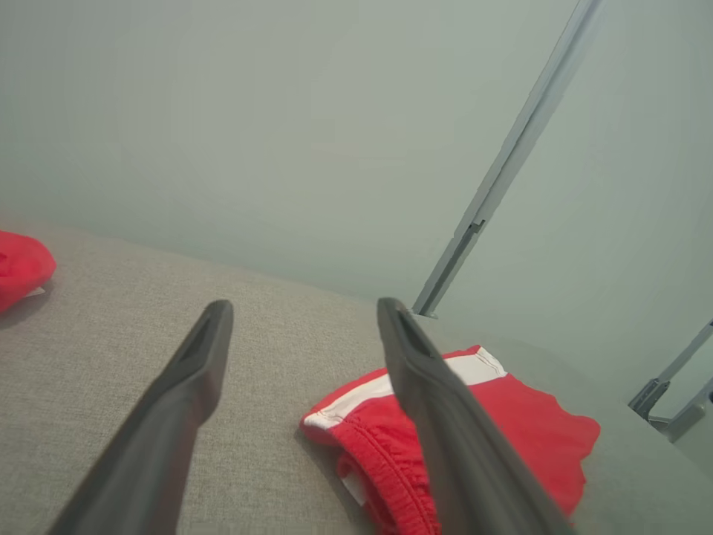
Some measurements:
Which is at a greater distance from the camera, the spot at pixel <221, 513> or the spot at pixel <281, 472>?
Answer: the spot at pixel <281, 472>
which is deeper the spot at pixel <662, 37> or the spot at pixel <151, 57>
Answer: the spot at pixel <662, 37>
Which is the closer of the two, the spot at pixel <180, 310> or the spot at pixel <708, 73>?
Answer: the spot at pixel <180, 310>
